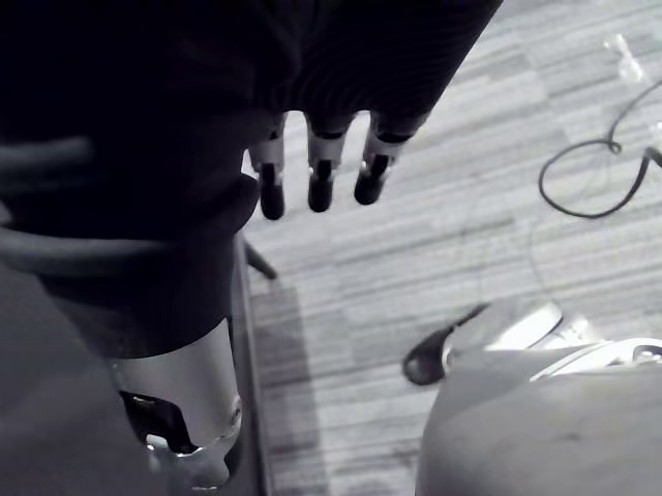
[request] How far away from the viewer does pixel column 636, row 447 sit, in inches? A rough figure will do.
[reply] Approximately 5 in.
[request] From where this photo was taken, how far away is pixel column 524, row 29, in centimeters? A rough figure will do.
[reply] 65 cm.
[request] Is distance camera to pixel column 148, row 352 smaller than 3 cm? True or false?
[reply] False
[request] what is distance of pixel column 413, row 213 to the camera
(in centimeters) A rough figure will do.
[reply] The camera is 62 cm from pixel column 413, row 213.
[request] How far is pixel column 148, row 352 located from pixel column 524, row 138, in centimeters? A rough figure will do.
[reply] Close to 72 cm.
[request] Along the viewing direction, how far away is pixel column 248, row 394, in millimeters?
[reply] It's roughly 398 mm from the lens.
